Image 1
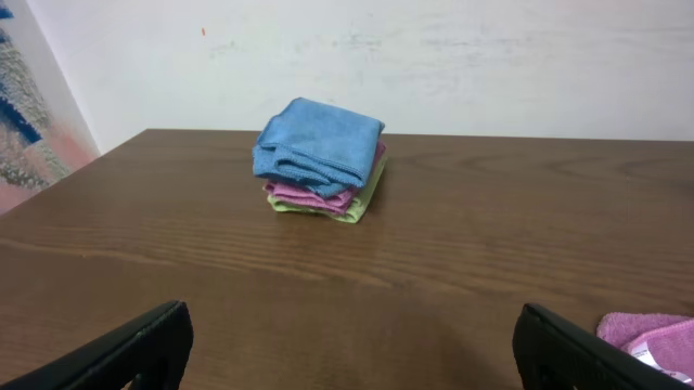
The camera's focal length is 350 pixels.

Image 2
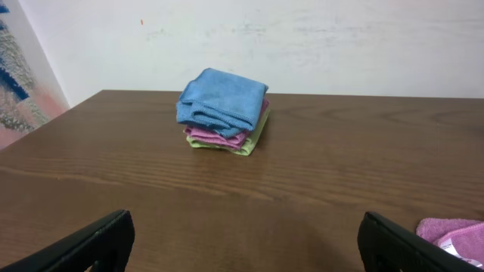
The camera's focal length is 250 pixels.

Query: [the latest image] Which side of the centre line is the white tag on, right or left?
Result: Right.
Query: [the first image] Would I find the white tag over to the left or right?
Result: Right.
